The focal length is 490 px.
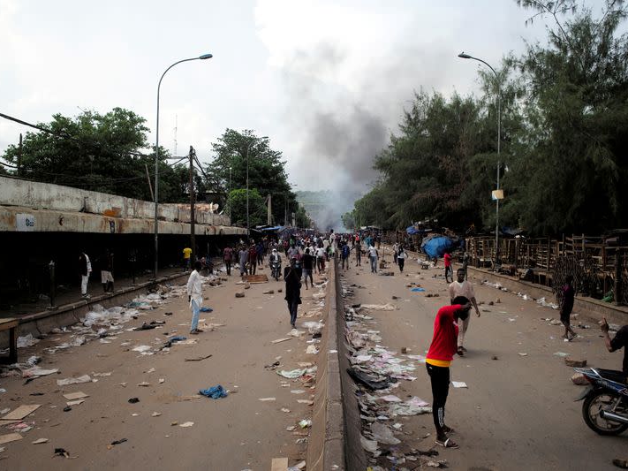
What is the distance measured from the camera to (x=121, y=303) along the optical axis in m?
14.8

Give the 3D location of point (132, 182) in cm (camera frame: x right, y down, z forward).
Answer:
(-1337, -389, 3601)

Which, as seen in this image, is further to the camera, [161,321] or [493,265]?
[493,265]

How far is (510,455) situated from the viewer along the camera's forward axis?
4626mm

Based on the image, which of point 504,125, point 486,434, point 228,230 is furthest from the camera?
point 228,230

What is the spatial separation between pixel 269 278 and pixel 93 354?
14570 millimetres

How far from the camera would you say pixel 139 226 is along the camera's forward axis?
62.8 feet

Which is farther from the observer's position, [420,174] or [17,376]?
[420,174]

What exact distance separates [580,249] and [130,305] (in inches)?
536

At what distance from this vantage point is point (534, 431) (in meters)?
5.19

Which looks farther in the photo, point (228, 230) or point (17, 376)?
point (228, 230)

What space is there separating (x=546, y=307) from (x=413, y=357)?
7697 mm

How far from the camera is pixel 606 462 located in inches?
176

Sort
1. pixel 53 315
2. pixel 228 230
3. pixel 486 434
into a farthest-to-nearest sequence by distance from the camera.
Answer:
pixel 228 230, pixel 53 315, pixel 486 434

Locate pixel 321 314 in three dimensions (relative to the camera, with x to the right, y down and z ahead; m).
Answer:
(0.19, 2.08, 12.90)

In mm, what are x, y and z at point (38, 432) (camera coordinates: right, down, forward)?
(-3014, 2155, 5370)

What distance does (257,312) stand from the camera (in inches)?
535

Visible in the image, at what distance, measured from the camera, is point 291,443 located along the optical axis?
4.98 meters

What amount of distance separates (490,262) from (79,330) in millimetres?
21011

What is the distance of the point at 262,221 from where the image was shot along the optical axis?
53.0 m

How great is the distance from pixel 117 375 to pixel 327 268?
21197mm

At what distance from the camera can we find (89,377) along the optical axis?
7448mm

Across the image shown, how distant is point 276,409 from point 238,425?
2.10 ft
